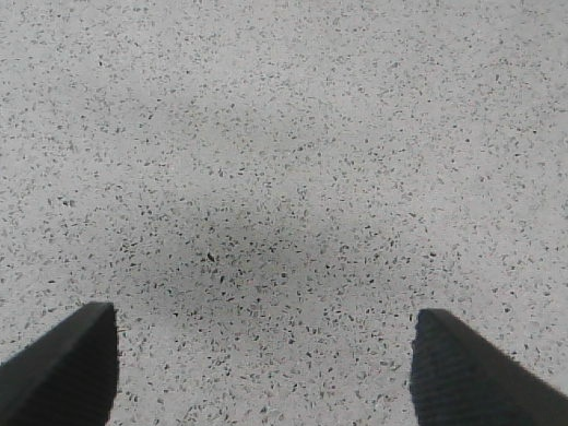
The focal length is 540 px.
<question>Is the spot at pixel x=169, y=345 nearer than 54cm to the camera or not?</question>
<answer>Yep</answer>
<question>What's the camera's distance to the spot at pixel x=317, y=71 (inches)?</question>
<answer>13.0in</answer>
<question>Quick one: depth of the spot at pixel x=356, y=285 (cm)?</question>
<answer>28.2cm</answer>
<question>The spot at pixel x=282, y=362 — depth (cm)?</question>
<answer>26.6cm</answer>
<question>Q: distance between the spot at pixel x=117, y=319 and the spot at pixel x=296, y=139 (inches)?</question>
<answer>5.5in</answer>
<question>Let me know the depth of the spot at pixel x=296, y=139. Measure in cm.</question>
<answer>31.3cm</answer>
